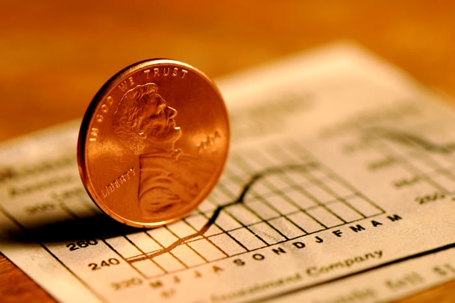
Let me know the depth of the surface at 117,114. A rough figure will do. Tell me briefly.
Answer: The surface at 117,114 sits about 120 mm away.
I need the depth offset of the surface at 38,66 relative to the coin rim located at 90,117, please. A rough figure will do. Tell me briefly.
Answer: 56 mm behind.
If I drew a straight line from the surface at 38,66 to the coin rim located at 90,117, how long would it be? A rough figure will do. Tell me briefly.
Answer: My estimate is 59 mm.
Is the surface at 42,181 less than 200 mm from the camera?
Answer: yes
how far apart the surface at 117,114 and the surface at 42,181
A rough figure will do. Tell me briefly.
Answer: About 26 mm apart.
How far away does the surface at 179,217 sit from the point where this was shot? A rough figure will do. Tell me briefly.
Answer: The depth is 129 mm.
